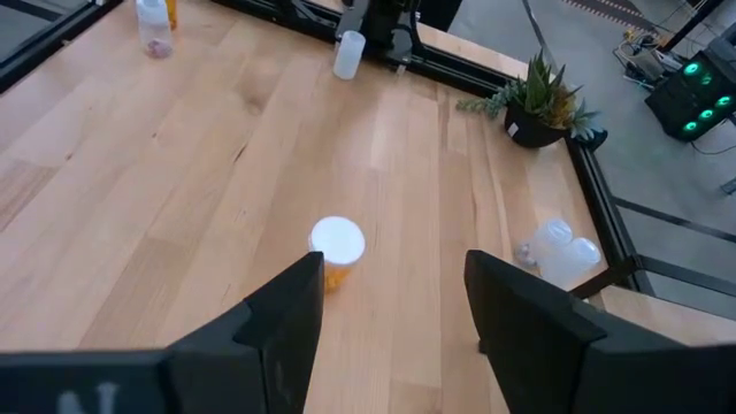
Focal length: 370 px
(1) Measured against the white bottle at pixel (154, 27), does the white cap at pixel (336, 237) sit left or right in the frame?
Solution: right
(2) To be placed on the white bottle at pixel (154, 27), does the white cap at pixel (336, 237) have to go down or up in the frame?
Solution: up
(3) In the robot's view, is the white cap at pixel (336, 237) wider than 80 mm? Return a boolean.
Solution: false
